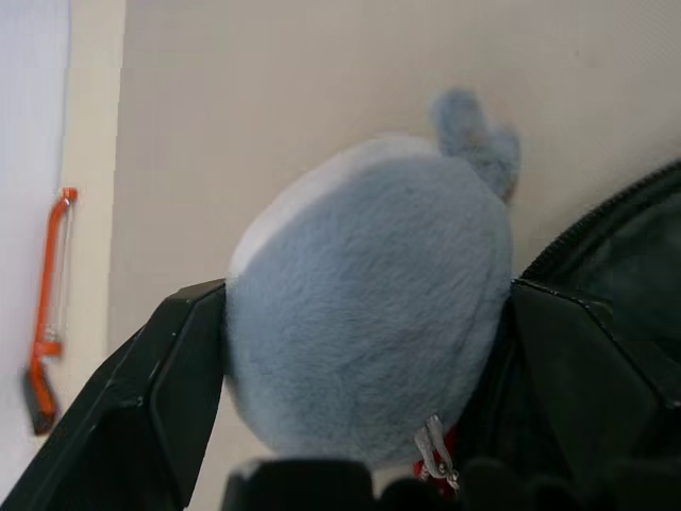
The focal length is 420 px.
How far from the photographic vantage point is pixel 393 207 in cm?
8.3

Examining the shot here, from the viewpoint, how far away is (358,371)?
0.082 meters

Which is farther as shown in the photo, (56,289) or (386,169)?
(56,289)

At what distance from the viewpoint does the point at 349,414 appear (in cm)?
8.3

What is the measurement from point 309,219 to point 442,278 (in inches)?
1.15

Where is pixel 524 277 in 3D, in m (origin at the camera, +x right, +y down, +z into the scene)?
(0.049, 0.006, 0.112)

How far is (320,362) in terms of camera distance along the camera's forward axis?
8.2cm

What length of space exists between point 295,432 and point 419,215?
51mm

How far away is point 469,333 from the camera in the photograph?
8.8 centimetres

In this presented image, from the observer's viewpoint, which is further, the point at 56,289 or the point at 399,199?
the point at 56,289

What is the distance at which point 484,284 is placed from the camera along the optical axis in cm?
8.9

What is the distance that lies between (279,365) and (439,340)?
0.107 feet

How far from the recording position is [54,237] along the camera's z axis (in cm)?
44.8

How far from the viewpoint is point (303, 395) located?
0.271ft

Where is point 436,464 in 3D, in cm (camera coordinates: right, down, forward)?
(2.0, 4.5, 8.9)

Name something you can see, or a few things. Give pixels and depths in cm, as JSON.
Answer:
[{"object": "grey charm", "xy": [372, 310], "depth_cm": 8.1}]

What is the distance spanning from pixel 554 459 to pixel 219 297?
0.076m
